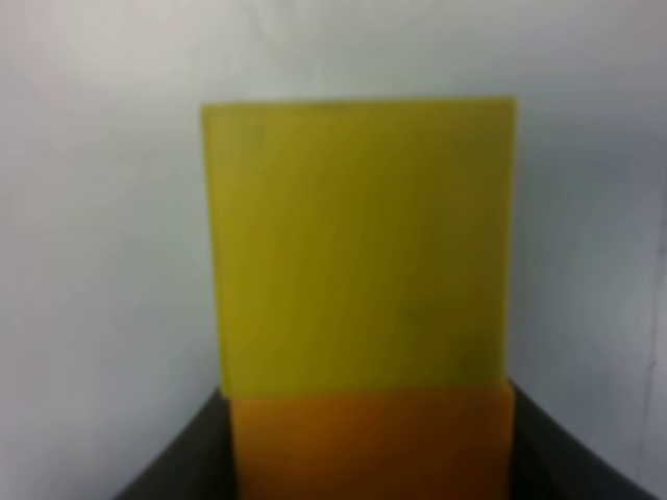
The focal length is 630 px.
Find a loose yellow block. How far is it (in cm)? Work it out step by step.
Pixel: (360, 245)
Edges: (213, 251), (507, 244)
Span in the image = sqrt((507 - 213)**2 + (251 - 244)**2) = 294 px
Real span ~ 4.2 cm
Depth = focal length * real span / span in the image = 630 * 4.2 / 294 = 9.0 cm
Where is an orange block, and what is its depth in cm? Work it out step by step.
Pixel: (370, 443)
Edges: (235, 458), (510, 440)
Span in the image = sqrt((510 - 235)**2 + (458 - 440)**2) = 276 px
Real span ~ 4.2 cm
Depth = focal length * real span / span in the image = 630 * 4.2 / 276 = 9.6 cm
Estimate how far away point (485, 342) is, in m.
0.09
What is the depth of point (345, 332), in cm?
9.2
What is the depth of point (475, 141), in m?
0.09
